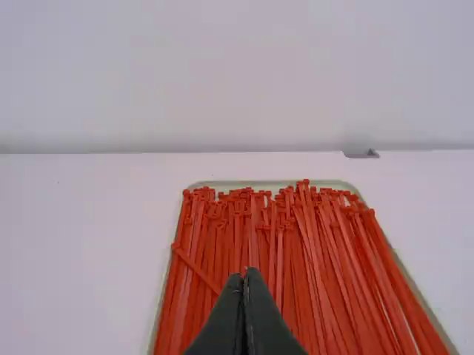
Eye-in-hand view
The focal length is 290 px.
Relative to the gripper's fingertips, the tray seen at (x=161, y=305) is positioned 0.081 m to the left, 0.163 m down and 0.129 m forward.
